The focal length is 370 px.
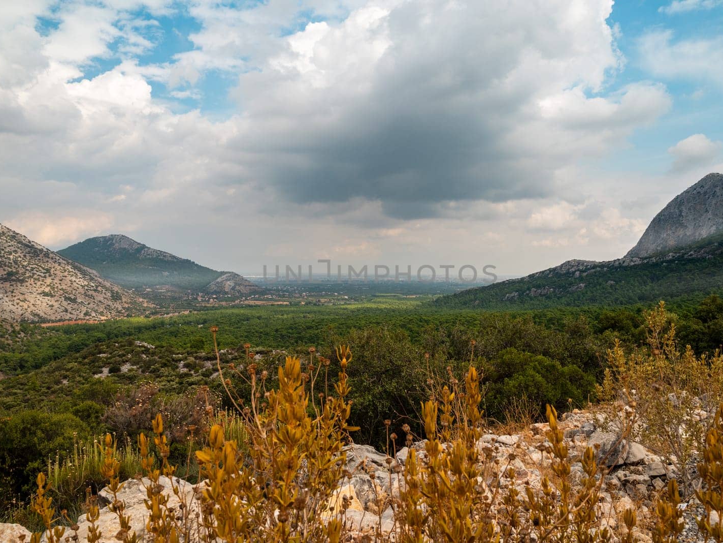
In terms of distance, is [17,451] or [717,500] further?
[17,451]

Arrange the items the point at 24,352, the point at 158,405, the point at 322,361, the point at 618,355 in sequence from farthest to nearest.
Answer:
1. the point at 24,352
2. the point at 158,405
3. the point at 618,355
4. the point at 322,361

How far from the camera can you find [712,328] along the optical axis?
15914 millimetres

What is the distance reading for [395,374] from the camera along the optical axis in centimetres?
1342

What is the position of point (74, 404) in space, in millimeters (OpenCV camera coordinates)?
(-10605, 4963, 14108)

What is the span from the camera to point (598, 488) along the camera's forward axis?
200cm

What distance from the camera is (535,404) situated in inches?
417

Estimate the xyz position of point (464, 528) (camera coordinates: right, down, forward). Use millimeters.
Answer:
(421, 1037, 1459)

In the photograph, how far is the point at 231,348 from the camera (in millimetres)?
40492

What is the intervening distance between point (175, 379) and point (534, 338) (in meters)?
25.4

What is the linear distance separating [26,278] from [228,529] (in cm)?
9942

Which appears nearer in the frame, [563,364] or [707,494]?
[707,494]

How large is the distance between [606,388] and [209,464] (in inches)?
290

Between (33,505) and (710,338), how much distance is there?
74.1 ft

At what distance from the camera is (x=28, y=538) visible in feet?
14.6

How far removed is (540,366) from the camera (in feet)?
41.9

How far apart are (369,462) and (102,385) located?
17.7 metres

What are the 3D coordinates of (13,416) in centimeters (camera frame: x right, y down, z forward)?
(-784, 328, 867)

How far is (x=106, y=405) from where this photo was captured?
13.5 metres

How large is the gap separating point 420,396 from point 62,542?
9.83 metres

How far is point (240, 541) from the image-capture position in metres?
1.61

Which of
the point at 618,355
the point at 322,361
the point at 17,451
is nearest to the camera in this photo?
the point at 322,361

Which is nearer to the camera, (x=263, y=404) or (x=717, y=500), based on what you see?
(x=717, y=500)
